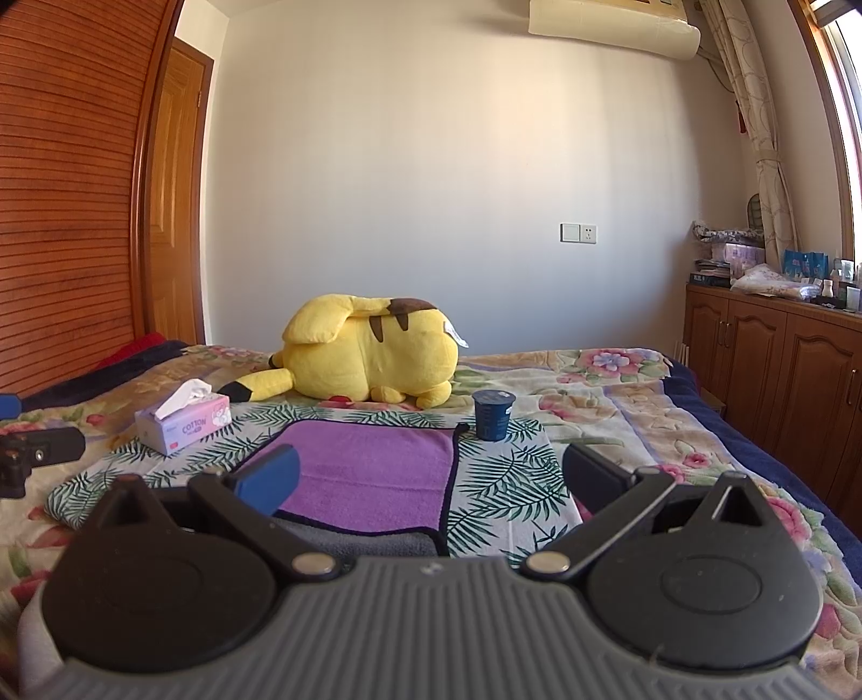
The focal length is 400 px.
Prompt: If I tell a helper to swap the dark blue cup with the yellow plush toy, in which direction would they carry the dark blue cup across the image, right or left?
Response: left

Prompt: Which side of the yellow plush toy, left or right from the camera's view, can a gripper come in from sideways with no risk of bumping the dark blue cup?
Response: left

